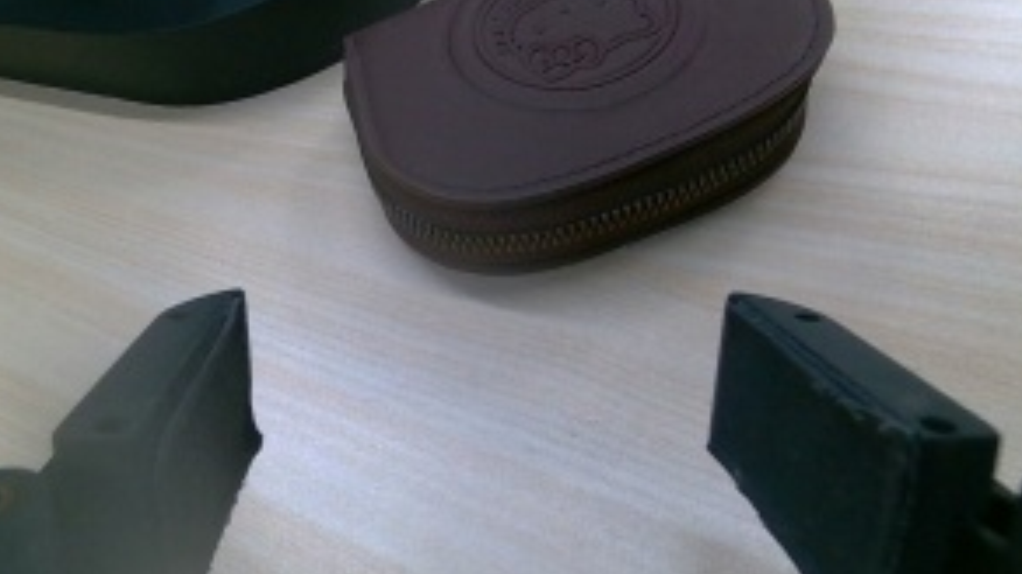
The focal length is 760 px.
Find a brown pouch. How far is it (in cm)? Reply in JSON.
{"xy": [579, 99], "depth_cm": 16.6}
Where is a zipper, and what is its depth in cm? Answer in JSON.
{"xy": [544, 243], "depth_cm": 16.4}
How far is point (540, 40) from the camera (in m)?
0.180
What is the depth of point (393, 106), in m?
0.179
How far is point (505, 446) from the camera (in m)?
0.155
